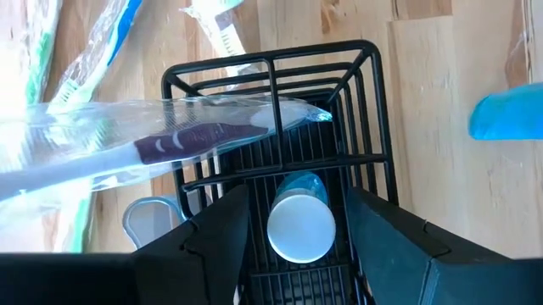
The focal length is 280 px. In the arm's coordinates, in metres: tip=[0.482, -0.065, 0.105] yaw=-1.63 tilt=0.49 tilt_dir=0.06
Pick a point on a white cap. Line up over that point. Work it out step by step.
White cap: pixel (302, 228)
Where the gripper would land: (298, 202)
Gap right in the image: about 0.000 m
Gap up in the image: about -0.006 m
Image right, in the arm's axes = (cos(yaw), sin(yaw)) = (cos(-1.63), sin(-1.63)) = (-0.059, -0.998)
Image up, in the arm's axes = (-sin(yaw), cos(yaw)) = (0.998, -0.059)
Move = gap right * image right + gap up * image up = 0.000 * (-0.059, -0.998) + (-0.006) * (0.998, -0.059) = (-0.006, 0.000) m
Target = tip + move = (0.482, -0.065) + (-0.006, 0.000) = (0.476, -0.065) m
Length of the move = sqrt((-0.006)^2 + 0.000^2) = 0.006 m
Lined up to begin with (within 0.02 m)? 0.006 < 0.02, so yes
